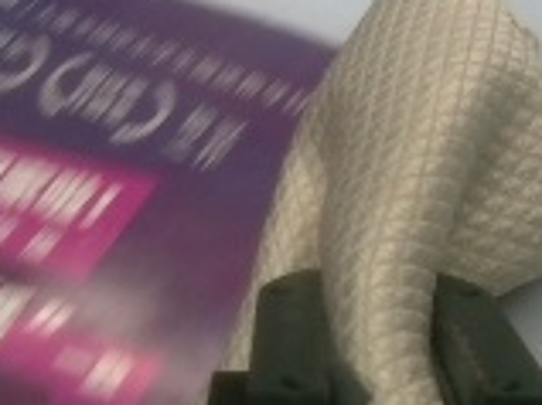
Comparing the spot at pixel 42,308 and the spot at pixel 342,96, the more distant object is the spot at pixel 42,308.
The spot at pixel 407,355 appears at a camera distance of 8 cm.
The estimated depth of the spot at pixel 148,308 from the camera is 12 cm.
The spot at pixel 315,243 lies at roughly 10 cm from the camera.
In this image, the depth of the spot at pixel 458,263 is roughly 10 cm.
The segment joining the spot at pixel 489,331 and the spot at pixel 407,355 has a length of 1 cm.
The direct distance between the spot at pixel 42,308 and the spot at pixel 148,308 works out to 2 cm.
